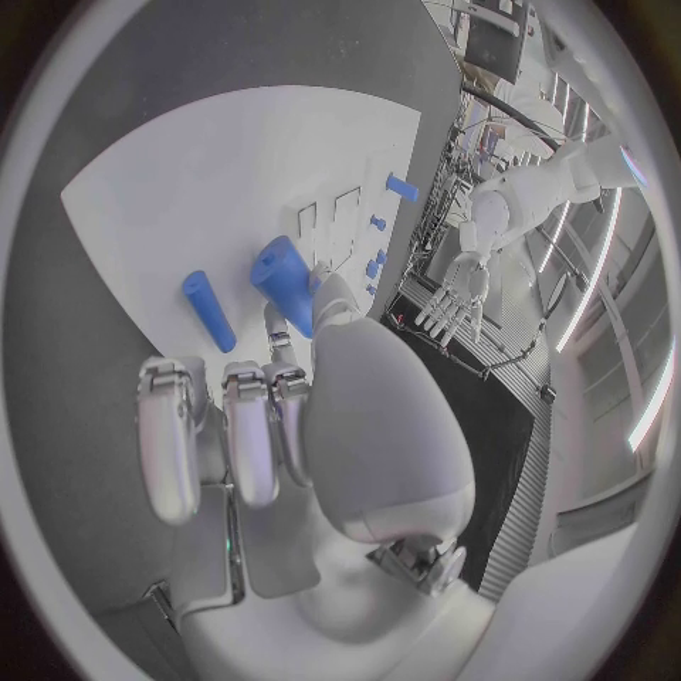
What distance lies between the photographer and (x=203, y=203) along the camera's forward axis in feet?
0.249

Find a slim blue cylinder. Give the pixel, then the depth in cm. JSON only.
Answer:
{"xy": [210, 311], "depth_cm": 9.5}

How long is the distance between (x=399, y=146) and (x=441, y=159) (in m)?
0.446

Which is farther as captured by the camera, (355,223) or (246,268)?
(355,223)

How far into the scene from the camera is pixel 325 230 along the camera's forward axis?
6.79 inches

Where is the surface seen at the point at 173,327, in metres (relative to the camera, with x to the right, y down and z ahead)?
(-0.096, -0.006, 0.091)

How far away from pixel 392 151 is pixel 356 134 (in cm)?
9.2

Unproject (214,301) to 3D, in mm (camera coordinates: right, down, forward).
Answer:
(-69, -18, 97)

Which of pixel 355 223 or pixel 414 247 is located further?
pixel 414 247

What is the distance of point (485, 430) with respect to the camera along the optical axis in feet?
3.141

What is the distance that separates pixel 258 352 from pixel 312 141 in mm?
155

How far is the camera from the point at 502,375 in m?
1.041

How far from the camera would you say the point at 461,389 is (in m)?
1.049

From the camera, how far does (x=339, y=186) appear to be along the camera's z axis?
0.514 feet

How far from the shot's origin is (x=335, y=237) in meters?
0.193

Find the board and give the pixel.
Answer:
(170, 186)

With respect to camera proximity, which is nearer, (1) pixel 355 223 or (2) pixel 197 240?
(2) pixel 197 240

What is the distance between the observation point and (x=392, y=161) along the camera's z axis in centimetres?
20.7

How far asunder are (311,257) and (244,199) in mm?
77
